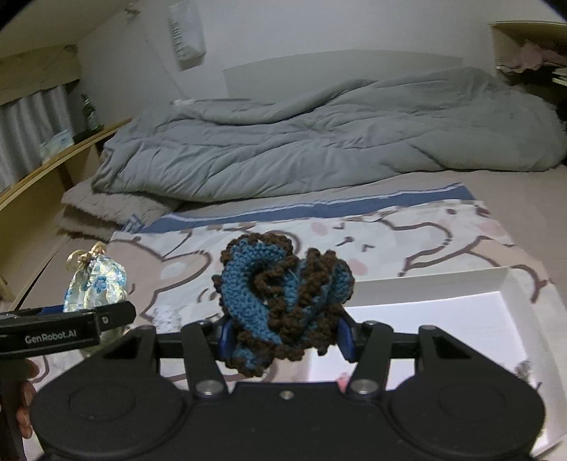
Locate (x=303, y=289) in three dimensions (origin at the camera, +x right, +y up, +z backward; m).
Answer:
(0.006, -0.018, -0.111)

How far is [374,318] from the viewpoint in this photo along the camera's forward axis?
1.135ft

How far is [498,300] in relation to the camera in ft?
1.001

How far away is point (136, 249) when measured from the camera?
1.911 ft

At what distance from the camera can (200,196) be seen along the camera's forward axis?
0.744m

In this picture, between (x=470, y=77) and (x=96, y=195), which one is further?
(x=470, y=77)

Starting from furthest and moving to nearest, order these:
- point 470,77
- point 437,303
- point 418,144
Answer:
1. point 470,77
2. point 418,144
3. point 437,303

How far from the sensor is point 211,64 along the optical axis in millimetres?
968

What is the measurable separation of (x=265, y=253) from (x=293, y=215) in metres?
0.492

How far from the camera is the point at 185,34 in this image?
80.5 centimetres

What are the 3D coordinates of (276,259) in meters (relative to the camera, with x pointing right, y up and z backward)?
(-0.006, -0.006, -0.119)

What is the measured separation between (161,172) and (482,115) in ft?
3.645

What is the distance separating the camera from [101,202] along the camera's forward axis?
66.9cm

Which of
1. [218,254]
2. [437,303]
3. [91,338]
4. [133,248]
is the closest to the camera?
[91,338]

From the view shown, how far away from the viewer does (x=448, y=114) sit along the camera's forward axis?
74.0cm

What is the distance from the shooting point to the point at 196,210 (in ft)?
2.555

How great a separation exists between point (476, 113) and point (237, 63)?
1024 mm

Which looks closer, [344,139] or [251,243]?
[251,243]

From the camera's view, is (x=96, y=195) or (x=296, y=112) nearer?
(x=96, y=195)

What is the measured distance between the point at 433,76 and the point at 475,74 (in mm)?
229

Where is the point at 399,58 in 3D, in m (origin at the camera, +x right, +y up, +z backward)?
(0.496, 0.848, -0.892)

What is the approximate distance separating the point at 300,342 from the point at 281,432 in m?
0.067

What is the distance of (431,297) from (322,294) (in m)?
0.306
